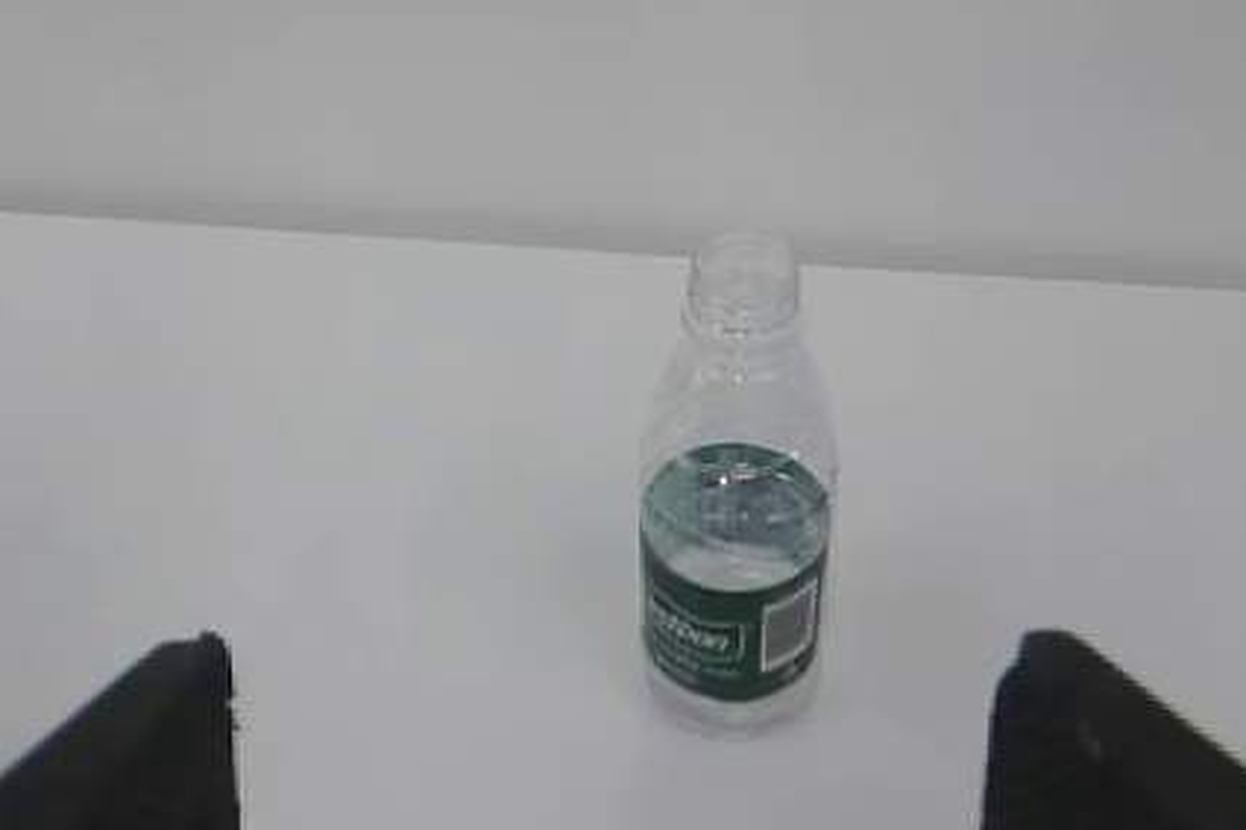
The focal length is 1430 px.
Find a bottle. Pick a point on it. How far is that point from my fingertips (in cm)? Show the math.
Where the fingertips would meet: pixel (599, 685), depth ≈ 12.1 cm
Bottle: pixel (740, 500), depth ≈ 39.7 cm
Ahead = object depth − fingertip depth = 39.7 − 12.1 = 27.6 cm
Right of the fingertips ≈ 3.6 cm
Down from the fingertips ≈ 0.7 cm
Distance = √(ahead² + right² + down²) = √(27.6² + 3.6² + 0.7²) = 27.8 cm
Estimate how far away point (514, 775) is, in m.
0.460
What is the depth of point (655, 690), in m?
0.469
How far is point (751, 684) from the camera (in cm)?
44.2
